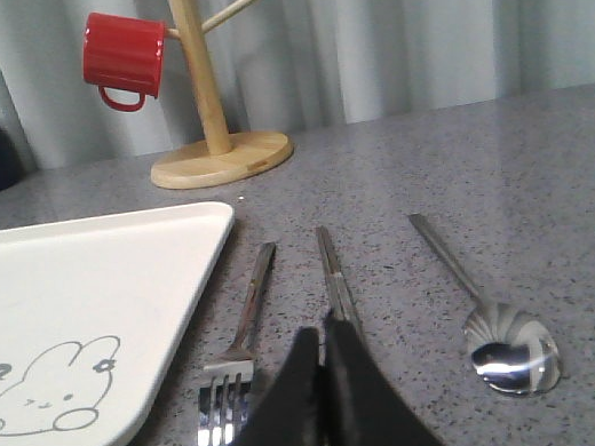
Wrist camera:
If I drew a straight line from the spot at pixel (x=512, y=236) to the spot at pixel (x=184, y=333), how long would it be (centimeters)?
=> Looks like 20.2 centimetres.
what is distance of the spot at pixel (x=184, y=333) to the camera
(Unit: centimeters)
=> Looks like 31.2 centimetres.
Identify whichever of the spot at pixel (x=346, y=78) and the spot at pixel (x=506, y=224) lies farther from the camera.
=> The spot at pixel (x=346, y=78), by depth.
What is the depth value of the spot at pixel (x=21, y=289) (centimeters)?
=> Maybe 39.6 centimetres.
